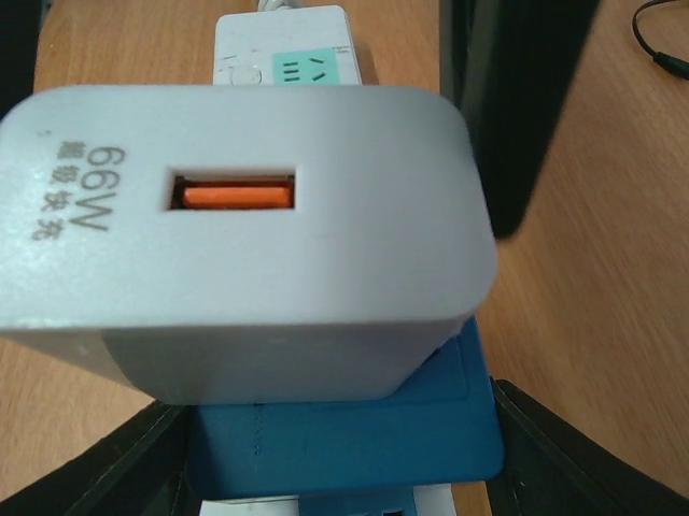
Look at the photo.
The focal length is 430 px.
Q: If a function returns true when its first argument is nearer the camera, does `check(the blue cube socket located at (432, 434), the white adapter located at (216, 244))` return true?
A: No
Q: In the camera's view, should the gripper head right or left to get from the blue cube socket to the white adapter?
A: Left
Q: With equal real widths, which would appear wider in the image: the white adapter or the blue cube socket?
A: The white adapter
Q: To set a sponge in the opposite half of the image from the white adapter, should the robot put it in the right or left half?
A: Right
